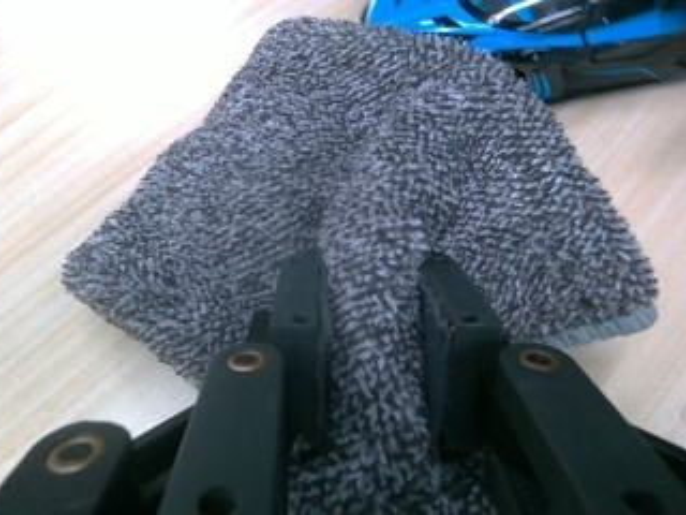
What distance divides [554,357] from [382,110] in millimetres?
61

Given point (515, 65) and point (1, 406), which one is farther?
point (515, 65)

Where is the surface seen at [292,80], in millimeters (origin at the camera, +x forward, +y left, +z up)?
(108, 12, 41)

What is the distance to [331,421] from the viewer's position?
74 mm

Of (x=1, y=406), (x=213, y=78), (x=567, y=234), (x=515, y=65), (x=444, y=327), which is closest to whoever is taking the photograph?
(x=444, y=327)

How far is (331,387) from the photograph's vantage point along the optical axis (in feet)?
0.249

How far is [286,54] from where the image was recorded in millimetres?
112

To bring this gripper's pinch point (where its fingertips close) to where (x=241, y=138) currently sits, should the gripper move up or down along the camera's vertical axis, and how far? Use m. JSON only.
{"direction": "up", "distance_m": 0.034}

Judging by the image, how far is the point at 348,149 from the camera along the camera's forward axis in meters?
0.100

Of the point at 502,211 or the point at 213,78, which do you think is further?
the point at 213,78

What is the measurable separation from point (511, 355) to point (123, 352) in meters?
0.107

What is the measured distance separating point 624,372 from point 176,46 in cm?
18.5

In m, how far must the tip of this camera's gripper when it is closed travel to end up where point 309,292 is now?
0.039

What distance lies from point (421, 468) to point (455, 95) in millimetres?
72

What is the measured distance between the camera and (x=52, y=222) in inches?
5.71

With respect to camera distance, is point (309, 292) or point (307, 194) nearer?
point (309, 292)

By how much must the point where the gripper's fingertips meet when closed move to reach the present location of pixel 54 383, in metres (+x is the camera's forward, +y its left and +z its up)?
(0.011, 0.084, -0.028)

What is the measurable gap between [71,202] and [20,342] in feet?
0.153

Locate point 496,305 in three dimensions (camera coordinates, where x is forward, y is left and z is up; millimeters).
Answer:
(93, -30, -9)

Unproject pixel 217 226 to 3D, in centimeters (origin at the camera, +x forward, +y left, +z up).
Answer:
(9.8, 2.7, 0.7)

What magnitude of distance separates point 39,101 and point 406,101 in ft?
0.467

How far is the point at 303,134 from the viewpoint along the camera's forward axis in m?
0.101

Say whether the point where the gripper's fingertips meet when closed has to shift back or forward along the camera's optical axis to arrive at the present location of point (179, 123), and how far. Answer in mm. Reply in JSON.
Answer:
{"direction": "forward", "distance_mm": 47}

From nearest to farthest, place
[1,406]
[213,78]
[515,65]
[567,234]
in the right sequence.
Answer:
1. [567,234]
2. [1,406]
3. [515,65]
4. [213,78]

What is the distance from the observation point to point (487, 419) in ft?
0.231

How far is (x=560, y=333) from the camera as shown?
0.092 meters

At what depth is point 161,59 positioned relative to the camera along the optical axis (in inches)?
6.78
